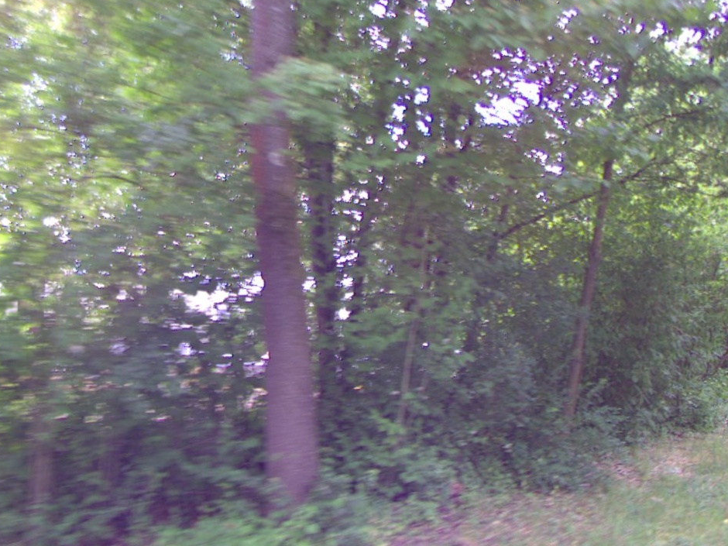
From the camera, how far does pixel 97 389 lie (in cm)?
474

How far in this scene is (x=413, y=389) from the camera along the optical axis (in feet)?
20.0

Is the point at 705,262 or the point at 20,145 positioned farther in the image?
the point at 705,262

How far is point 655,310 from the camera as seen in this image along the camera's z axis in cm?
1156

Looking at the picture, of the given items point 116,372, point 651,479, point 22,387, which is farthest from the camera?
point 651,479

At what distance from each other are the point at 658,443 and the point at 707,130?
3.67 m

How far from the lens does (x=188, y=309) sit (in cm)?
572

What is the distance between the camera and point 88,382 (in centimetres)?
472

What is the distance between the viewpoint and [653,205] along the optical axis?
11022mm

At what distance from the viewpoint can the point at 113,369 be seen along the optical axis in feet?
14.3

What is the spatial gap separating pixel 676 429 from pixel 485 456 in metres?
5.91

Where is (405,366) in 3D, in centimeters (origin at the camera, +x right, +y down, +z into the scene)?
(31, 73, 633)

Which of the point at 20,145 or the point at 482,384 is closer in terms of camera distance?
the point at 20,145

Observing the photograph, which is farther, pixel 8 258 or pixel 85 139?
pixel 8 258

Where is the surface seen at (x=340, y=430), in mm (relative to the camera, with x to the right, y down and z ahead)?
(-202, 1257, 6425)

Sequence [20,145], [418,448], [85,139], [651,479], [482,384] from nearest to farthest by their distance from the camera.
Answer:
[85,139]
[20,145]
[418,448]
[482,384]
[651,479]

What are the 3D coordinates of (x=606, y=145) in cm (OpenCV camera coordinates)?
(254, -131, 921)

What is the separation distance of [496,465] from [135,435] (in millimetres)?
3684

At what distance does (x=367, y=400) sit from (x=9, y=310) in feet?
9.76

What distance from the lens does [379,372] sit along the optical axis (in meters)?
6.63

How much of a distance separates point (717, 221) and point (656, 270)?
2.17 meters

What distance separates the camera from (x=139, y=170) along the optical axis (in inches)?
193

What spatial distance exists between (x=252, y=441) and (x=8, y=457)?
6.96 feet
